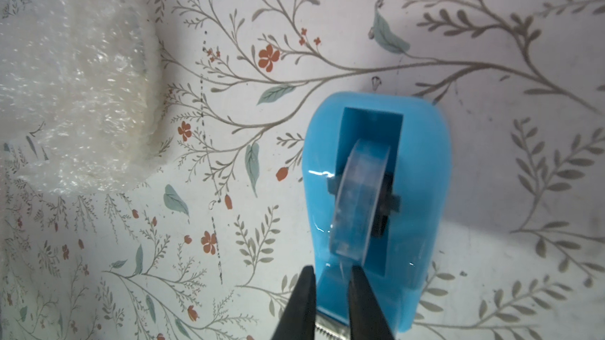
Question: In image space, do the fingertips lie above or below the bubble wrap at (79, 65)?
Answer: below

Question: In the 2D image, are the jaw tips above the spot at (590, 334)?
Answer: yes

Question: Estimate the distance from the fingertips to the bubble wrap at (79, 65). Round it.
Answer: 20 centimetres

